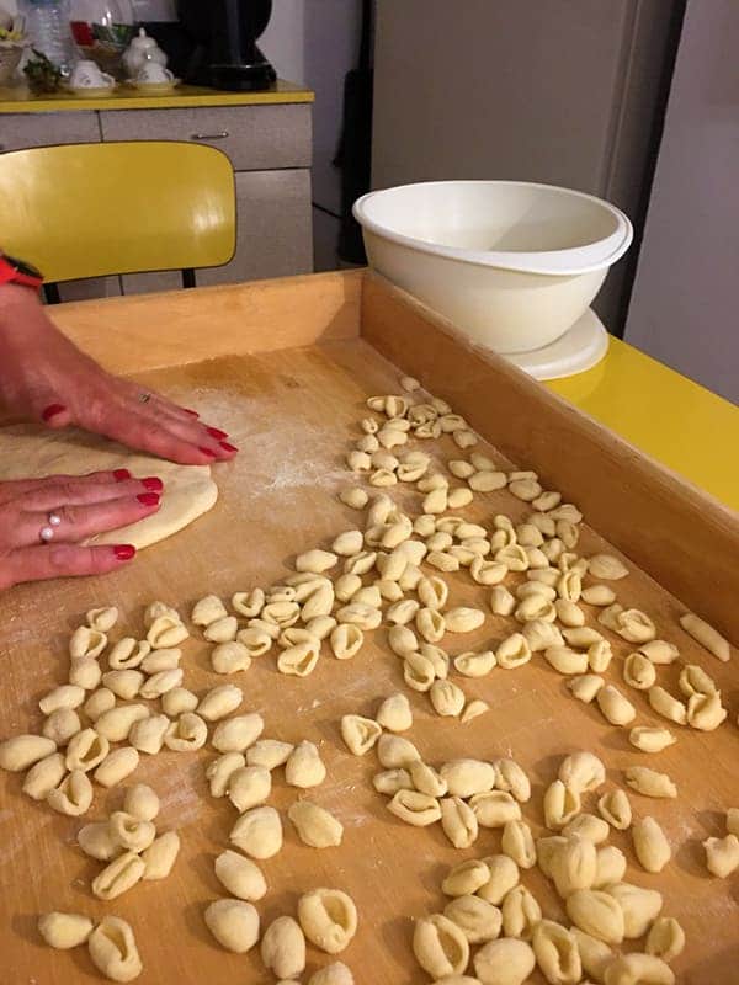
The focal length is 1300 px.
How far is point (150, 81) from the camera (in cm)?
254.0
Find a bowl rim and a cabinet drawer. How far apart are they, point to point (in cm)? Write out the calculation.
Bowl rim: at (515, 259), depth: about 133.5 cm
Cabinet drawer: at (226, 131), depth: about 255.6 cm
Offset in the image plane: about 63.9 cm
Depth offset = 255.6 - 133.5 = 122.1 cm
Straight-line distance = sqrt(offset in the image plane^2 + depth offset^2) = sqrt(63.9^2 + 122.1^2) = 137.8 cm
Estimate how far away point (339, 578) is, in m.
1.151
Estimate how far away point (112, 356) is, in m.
1.438
